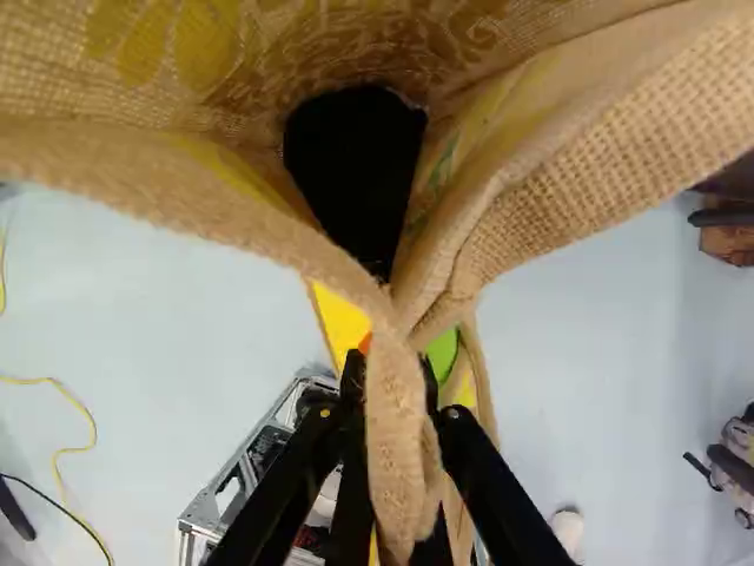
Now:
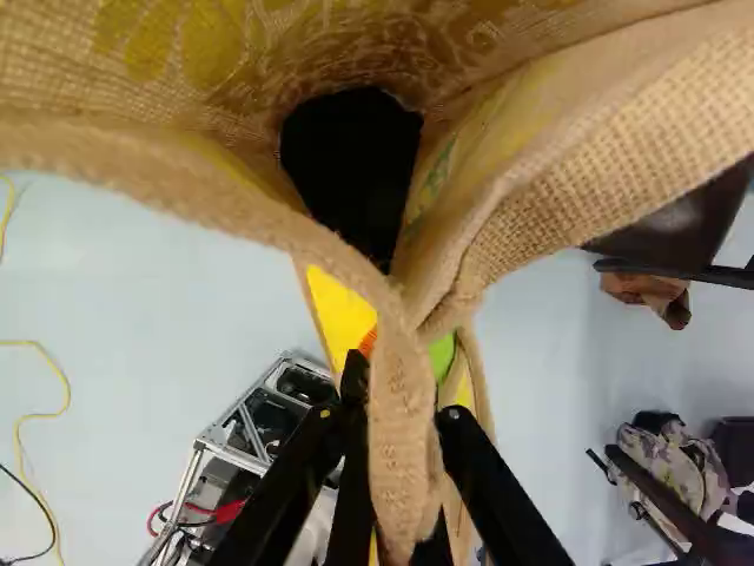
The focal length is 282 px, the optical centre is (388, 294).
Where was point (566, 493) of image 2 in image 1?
[658, 505]
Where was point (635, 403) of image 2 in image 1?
[747, 393]
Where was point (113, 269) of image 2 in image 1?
[110, 295]
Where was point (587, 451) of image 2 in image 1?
[684, 454]
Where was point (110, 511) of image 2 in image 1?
[155, 538]
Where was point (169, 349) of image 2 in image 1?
[181, 375]
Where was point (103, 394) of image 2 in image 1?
[126, 426]
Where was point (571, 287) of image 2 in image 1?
[660, 252]
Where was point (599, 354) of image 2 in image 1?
[700, 336]
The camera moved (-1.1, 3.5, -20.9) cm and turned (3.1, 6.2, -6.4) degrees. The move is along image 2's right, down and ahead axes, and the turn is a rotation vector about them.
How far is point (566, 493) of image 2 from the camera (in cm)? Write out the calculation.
Same point in image 1: (658, 505)
Lens distortion: too large to triangulate
Estimated depth: about 126.4 cm
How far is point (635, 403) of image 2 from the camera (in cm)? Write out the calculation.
Same point in image 1: (747, 393)
Lens distortion: too large to triangulate
Estimated depth: about 118.9 cm
